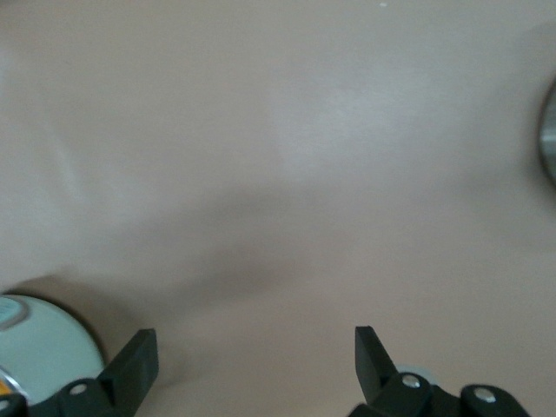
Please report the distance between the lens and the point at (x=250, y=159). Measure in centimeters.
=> about 44.5 centimeters
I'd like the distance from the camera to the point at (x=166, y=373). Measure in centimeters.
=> about 49.6 centimeters
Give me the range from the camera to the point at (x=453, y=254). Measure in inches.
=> about 17.6 inches
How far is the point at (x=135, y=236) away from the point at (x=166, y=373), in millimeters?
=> about 209 millimeters
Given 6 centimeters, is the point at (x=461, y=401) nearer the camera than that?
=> no
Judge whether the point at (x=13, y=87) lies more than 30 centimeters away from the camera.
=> yes
